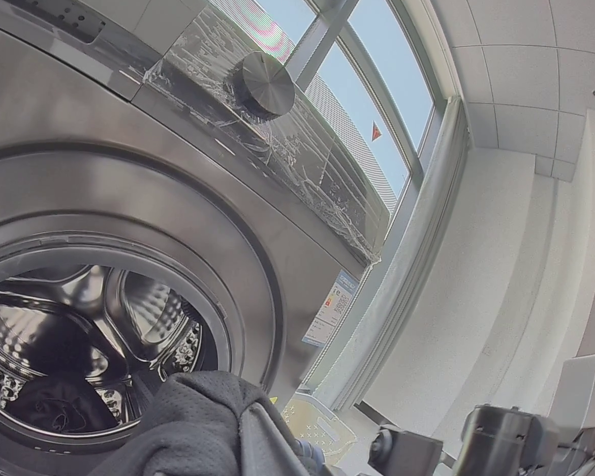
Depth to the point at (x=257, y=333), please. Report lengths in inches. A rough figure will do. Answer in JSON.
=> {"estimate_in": 12}
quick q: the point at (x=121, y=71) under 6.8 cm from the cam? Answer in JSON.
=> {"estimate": false}
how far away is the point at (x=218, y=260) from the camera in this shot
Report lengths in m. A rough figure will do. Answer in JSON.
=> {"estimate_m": 0.24}
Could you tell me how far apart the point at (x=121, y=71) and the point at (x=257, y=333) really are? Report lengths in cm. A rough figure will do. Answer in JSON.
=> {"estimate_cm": 29}
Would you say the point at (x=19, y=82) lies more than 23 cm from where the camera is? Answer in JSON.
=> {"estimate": false}
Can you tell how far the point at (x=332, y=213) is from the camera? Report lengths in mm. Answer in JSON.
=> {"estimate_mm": 308}
